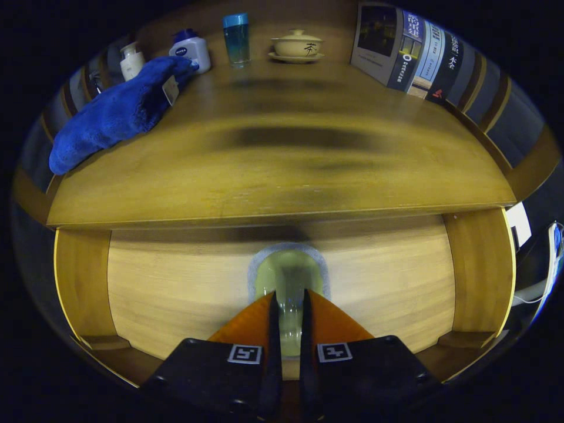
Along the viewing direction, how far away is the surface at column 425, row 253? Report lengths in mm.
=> 172mm
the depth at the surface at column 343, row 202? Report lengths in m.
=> 0.080m
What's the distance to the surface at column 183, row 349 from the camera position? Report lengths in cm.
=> 5.1cm
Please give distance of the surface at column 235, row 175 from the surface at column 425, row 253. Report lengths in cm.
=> 21.8cm
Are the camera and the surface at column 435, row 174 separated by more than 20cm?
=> no
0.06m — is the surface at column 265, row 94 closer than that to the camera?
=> no
